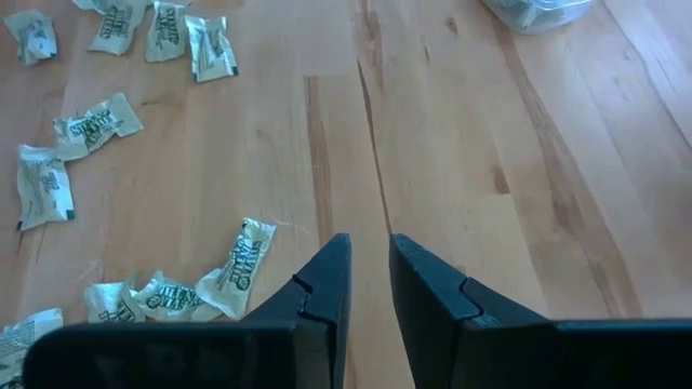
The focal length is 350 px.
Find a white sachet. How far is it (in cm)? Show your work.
Position in the image: (224, 286)
Edges: (217, 307), (250, 219)
Size in pixels = √((250 - 217)² + (307 - 219)²) = 94 px
True size ≈ 5.4 cm
Distance from the camera = focal length · true size / size in pixels = 350 · 5.4 / 94 = 20.1 cm
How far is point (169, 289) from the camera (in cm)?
20.0
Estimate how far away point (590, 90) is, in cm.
27.1
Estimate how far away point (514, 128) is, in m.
0.256
